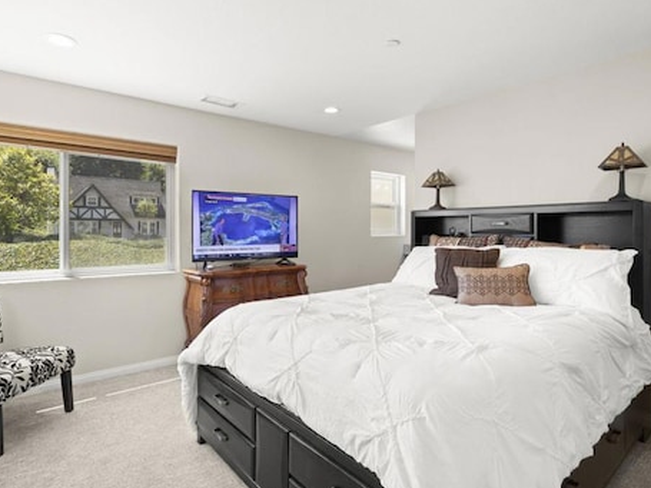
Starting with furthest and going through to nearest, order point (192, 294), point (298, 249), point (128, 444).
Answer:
point (298, 249)
point (192, 294)
point (128, 444)

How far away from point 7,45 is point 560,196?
4098 mm

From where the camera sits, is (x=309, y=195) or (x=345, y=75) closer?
(x=345, y=75)

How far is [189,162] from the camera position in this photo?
12.5 feet

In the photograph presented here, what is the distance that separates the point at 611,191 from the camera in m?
2.97

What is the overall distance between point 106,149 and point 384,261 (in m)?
3.89

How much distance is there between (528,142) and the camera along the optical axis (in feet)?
11.1

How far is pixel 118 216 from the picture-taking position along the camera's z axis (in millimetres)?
3556

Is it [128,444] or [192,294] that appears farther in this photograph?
[192,294]

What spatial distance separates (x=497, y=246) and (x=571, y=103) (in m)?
1.31

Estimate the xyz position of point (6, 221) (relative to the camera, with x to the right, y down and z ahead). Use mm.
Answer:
(-2549, -184, 2982)

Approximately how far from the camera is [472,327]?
1.85 m

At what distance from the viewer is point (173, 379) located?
336cm

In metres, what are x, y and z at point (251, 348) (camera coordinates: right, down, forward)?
(-0.37, 0.50, 1.91)

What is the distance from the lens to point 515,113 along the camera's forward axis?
11.3 feet

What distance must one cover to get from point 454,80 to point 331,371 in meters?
2.71

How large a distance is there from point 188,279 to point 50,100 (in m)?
1.91

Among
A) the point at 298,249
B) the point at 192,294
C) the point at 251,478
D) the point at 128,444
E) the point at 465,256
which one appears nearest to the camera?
the point at 251,478

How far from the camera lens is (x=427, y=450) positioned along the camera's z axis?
113 cm

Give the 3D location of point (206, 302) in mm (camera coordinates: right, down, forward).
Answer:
(-1079, 525, 3512)

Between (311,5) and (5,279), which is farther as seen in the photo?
(5,279)

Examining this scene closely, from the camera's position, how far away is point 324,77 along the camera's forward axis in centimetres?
311

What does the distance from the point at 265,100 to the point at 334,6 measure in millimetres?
1646
